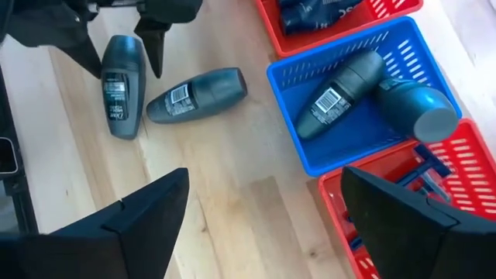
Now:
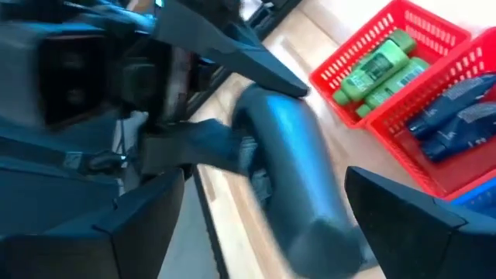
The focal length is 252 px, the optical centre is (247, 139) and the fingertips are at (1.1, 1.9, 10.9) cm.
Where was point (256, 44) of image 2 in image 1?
out of view
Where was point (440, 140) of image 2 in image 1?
[299, 11]
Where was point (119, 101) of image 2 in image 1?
out of view
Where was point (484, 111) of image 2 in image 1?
out of view
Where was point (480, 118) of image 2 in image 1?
[332, 3]
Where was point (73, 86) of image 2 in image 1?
out of view
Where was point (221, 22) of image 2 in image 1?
out of view
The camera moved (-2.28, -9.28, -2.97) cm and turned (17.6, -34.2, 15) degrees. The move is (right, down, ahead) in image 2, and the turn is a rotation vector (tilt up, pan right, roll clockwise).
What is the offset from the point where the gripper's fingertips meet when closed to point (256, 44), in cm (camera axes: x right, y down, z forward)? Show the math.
Same point in image 1: out of view, so can't triangulate
Estimated depth ~ 13.0 cm
Right of the camera = (x - centre x) * depth / focal length = (256 - 247) * 13.0 / 252 = 0.5 cm
Down from the camera = (y - centre y) * depth / focal length = (44 - 139) * 13.0 / 252 = -4.9 cm
From the fingertips = (right, down, depth) - fingertips = (0.5, -4.9, 13.0) - (1.1, 1.9, 10.9) = (-0.6, -6.8, 2.1) cm
Would closing now pinch that exact spot? no
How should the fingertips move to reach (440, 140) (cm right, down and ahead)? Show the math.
Same point in image 1: (299, 11)
Lens distortion: small
Corrected for the turn = (299, 11) rotated by (-17.6, 34.2, -15) degrees = (444, 42)
Disparity in y = 42 - 140 = -98 px
Pixels from centre = 42 - 139 = -97 px
Depth = (focal length * move down - pixels from centre * move ahead) / disparity = (252 * (-9.28) - (-97) * (-2.97)) / (-98) = (-2338.56 - 288.09) / (-98) = -2626.65 / (-98) = 26.8 cm
Right of the camera ~ 20.8 cm
Down from the camera ~ 0.1 cm
From the fingertips = (right, down, depth) - fingertips = (20.8, 0.1, 26.8) - (1.1, 1.9, 10.9) = (19.7, -1.8, 15.9) cm
Would closing now pinch that exact spot? no
